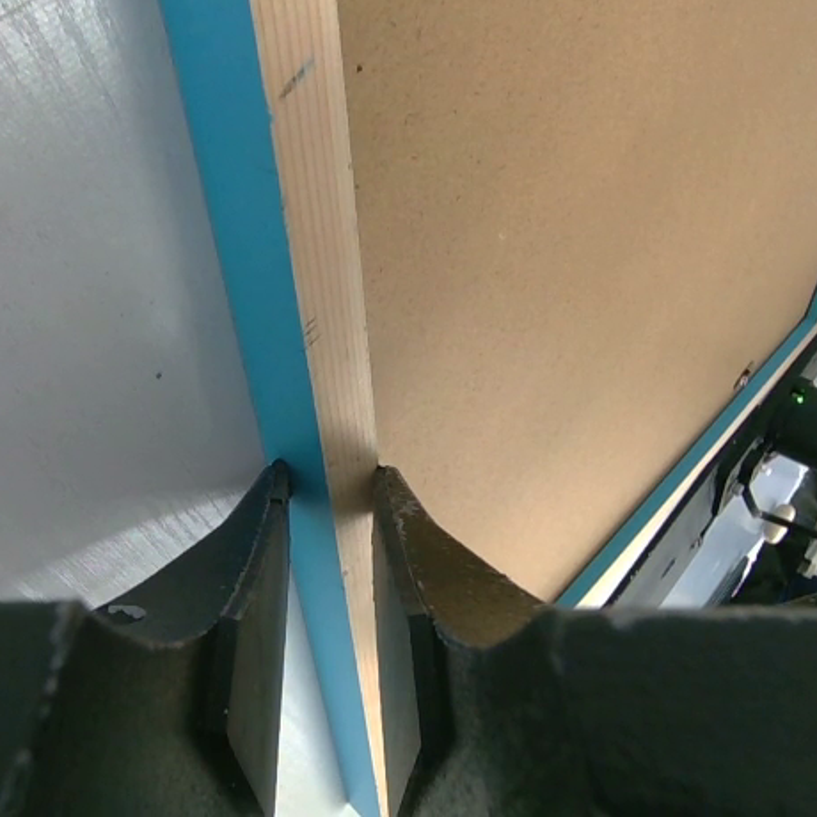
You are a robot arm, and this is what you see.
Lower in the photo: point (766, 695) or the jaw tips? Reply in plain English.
In the photo, point (766, 695) appears lower than the jaw tips.
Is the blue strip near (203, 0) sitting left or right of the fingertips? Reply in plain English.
Pretty sure it's left.
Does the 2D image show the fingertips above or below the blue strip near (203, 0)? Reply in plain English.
The fingertips appear below the blue strip near (203, 0) in the 2D image.
